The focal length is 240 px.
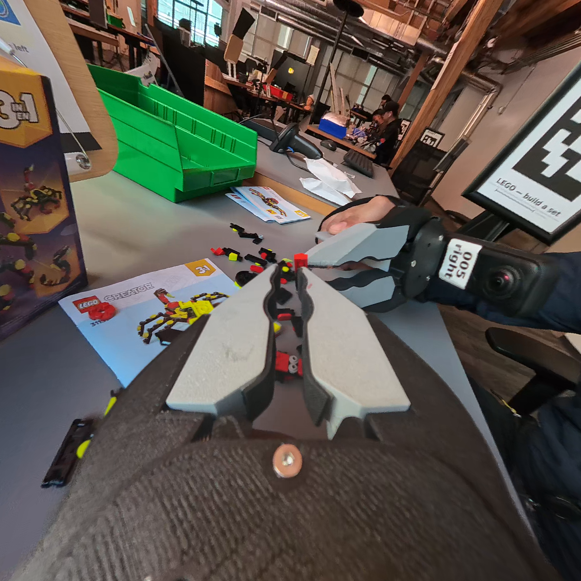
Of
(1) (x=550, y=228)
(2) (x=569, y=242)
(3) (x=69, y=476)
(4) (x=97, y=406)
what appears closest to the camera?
(3) (x=69, y=476)

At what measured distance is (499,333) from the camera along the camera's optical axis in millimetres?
505

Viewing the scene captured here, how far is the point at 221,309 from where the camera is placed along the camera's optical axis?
0.318 ft

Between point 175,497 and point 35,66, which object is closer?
point 175,497

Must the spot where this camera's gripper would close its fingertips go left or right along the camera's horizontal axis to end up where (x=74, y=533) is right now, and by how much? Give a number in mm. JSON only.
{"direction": "left", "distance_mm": 38}

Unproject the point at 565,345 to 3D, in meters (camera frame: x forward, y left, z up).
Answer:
(2.184, -2.460, -0.489)

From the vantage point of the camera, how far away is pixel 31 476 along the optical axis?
114mm

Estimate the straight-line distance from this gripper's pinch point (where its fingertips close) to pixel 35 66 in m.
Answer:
0.262

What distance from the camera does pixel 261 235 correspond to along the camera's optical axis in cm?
36.4

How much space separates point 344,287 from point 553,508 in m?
0.378

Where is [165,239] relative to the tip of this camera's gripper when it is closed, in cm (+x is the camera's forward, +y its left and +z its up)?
(13.5, 14.7, 4.5)

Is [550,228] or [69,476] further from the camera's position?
[550,228]

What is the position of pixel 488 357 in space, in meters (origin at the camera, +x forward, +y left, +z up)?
(1.705, -1.388, -0.469)

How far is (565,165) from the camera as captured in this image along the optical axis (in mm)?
538

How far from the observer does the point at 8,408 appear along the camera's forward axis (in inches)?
5.09

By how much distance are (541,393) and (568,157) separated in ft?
1.674

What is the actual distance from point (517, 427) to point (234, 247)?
0.576 m

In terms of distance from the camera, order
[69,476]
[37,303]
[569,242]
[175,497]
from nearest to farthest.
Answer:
[175,497]
[69,476]
[37,303]
[569,242]

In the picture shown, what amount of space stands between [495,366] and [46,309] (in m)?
2.206

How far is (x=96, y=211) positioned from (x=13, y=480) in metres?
0.267

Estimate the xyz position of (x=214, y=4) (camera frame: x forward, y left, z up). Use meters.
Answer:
(4.987, 1.563, 5.860)

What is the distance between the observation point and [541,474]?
0.315 meters

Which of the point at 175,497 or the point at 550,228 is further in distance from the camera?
the point at 550,228

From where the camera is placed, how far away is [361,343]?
0.271 feet

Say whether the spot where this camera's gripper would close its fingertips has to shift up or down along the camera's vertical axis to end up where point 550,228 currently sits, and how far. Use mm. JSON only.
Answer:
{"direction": "up", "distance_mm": 136}

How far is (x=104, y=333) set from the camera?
172 millimetres

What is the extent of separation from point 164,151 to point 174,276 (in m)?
0.185
